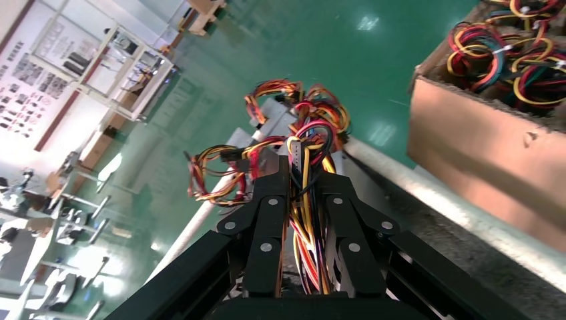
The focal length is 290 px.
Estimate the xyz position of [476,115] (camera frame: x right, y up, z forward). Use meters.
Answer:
(0.223, 0.056, 0.333)

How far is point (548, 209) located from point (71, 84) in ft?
24.239

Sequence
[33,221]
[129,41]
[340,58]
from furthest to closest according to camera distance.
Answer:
1. [129,41]
2. [33,221]
3. [340,58]

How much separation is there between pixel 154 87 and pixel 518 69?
6.528m

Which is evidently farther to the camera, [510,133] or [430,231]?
[430,231]

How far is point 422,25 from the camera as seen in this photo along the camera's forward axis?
1840 mm

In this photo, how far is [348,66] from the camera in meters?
2.204

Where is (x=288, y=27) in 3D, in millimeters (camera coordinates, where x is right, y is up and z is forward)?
(53, 1499, 3196)

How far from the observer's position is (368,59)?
206.8cm

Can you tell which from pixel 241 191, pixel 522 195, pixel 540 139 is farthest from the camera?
pixel 241 191

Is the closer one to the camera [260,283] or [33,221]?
[260,283]

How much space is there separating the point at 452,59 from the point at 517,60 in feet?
0.249

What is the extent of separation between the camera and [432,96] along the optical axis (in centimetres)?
39.2

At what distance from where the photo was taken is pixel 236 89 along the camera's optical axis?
11.765 feet

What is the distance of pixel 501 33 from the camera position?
339mm

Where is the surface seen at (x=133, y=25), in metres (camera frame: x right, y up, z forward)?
(-3.241, 2.992, 6.223)

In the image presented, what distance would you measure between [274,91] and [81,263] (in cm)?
532.6

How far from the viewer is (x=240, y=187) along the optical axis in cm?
52.7

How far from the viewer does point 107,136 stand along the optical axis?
20.691 ft

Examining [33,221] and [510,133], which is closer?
[510,133]

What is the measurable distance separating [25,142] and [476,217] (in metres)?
7.700

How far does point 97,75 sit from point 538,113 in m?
7.328

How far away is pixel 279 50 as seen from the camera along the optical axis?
10.303 ft
